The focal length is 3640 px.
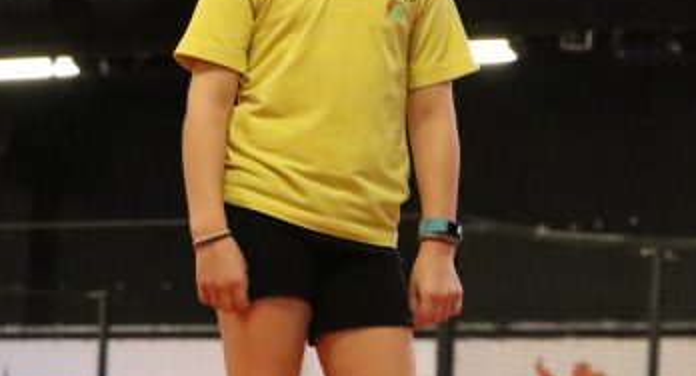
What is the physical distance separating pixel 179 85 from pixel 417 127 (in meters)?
25.2

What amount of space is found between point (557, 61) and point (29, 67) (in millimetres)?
4287

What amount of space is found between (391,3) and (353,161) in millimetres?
267

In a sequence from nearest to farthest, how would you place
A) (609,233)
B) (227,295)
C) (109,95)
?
(227,295) < (609,233) < (109,95)

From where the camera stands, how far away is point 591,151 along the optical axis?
27.9 m

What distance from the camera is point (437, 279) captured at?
505 centimetres

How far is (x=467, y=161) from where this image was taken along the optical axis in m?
28.8

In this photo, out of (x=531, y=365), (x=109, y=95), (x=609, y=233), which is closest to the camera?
(x=531, y=365)

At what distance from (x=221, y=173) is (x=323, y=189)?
0.47 ft

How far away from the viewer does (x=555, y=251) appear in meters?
22.9

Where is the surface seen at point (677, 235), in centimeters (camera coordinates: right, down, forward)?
(244, 35, 2698)

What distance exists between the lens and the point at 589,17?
71.8 feet

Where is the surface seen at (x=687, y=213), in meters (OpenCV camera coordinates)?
(2.51, 0.18, 26.98)

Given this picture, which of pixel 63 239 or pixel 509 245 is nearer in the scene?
pixel 509 245

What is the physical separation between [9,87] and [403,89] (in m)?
27.0

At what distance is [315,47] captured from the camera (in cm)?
504

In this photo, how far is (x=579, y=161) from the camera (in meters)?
28.0

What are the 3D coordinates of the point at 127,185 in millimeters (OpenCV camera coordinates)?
(-1909, -26, 31407)

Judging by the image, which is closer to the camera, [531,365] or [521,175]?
[531,365]

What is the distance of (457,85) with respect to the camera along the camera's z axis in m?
28.5

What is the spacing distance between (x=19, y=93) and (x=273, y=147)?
27.2m

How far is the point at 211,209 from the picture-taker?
4934 millimetres

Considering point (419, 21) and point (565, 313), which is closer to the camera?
point (419, 21)
